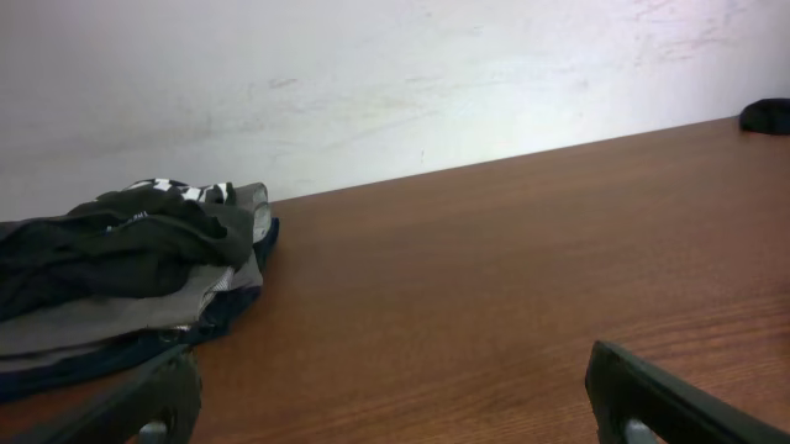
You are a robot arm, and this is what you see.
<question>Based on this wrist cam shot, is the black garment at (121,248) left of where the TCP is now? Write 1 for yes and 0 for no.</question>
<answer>1</answer>
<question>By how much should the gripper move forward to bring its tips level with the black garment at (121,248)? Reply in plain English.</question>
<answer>Measured along the approach axis, the fingertips are short of the black garment at (121,248) by 21.1 centimetres.</answer>
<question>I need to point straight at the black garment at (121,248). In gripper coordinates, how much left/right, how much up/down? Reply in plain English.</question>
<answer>To center the black garment at (121,248) on the tool axis, the gripper moves 22.4 centimetres left and 8.9 centimetres down.</answer>
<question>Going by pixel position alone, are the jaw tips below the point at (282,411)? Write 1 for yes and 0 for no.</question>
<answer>0.</answer>
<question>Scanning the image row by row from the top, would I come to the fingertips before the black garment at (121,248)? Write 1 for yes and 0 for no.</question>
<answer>0.</answer>
